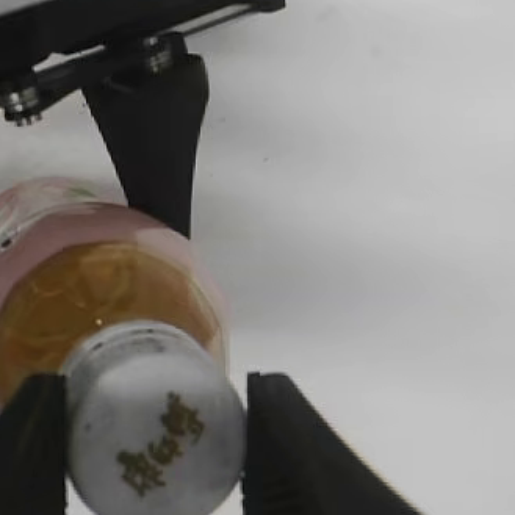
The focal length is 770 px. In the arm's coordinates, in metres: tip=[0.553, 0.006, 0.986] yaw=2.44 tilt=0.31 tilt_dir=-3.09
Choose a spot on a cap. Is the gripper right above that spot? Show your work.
Cap: pixel (157, 415)
Spot straight below the gripper: (159, 434)
Error right in the picture ~ -0.001 m
Error up in the picture ~ 0.004 m
Picture right, in the arm's axes = (cos(yaw), sin(yaw)) = (cos(2.44), sin(2.44)) = (-0.764, 0.645)
Picture up, in the arm's axes = (-sin(yaw), cos(yaw)) = (-0.645, -0.764)
Move = error right * picture right + error up * picture up = -0.001 * (-0.764, 0.645) + 0.004 * (-0.645, -0.764) = (-0.002, -0.004) m
Target = tip + move = (0.553, 0.006) + (-0.002, -0.004) = (0.551, 0.002) m
Length of the move = sqrt((-0.002)**2 + (-0.004)**2) = 0.004 m
Lined up (within 0.02 m)? 0.004 < 0.02, so yes
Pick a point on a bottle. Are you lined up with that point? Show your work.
Bottle: pixel (88, 293)
Spot straight below the gripper: (159, 434)
Error right in the picture ~ -0.005 m
Error up in the picture ~ 0.013 m
Picture right, in the arm's axes = (cos(yaw), sin(yaw)) = (cos(2.44), sin(2.44)) = (-0.764, 0.645)
Picture up, in the arm's axes = (-sin(yaw), cos(yaw)) = (-0.645, -0.764)
Move = error right * picture right + error up * picture up = -0.005 * (-0.764, 0.645) + 0.013 * (-0.645, -0.764) = (-0.005, -0.013) m
Target = tip + move = (0.553, 0.006) + (-0.005, -0.013) = (0.548, -0.007) m
Length of the move = sqrt((-0.005)**2 + (-0.013)**2) = 0.014 m
Lined up (within 0.02 m)? 0.014 < 0.02, so yes
